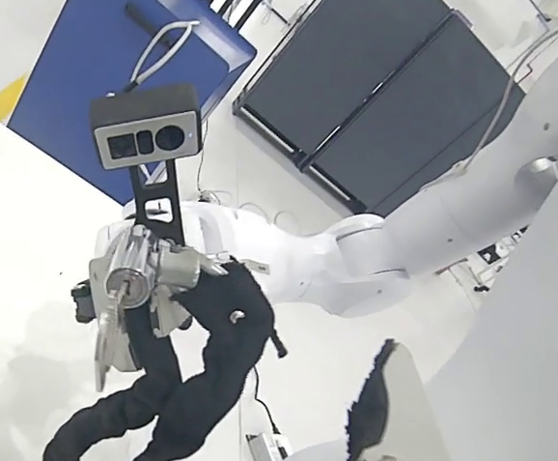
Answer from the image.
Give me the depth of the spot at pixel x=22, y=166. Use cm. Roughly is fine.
Roughly 65 cm from the viewpoint.
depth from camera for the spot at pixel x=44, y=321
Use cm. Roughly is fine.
Depth: 48 cm.
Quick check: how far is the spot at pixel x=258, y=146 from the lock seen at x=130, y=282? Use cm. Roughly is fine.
Estimated: 395 cm.
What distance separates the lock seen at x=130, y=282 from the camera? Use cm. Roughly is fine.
Its depth is about 19 cm.
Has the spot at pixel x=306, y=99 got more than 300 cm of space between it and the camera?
Yep.
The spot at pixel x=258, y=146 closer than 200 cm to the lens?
Nope.
